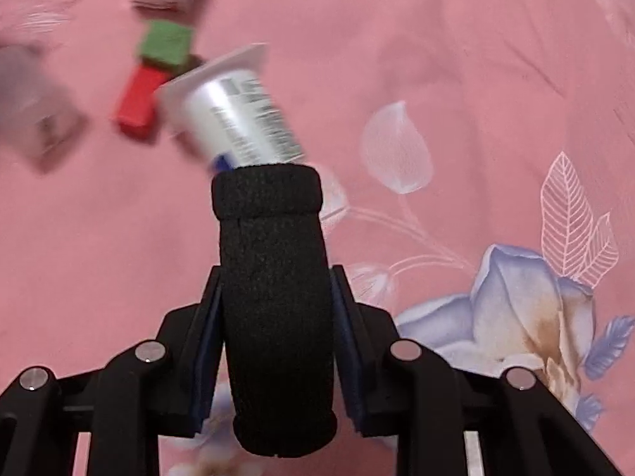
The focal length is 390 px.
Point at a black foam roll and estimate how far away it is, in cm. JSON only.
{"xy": [275, 271], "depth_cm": 9.5}
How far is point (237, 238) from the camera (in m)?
0.10
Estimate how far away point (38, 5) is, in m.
0.24
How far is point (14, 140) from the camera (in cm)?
19.5
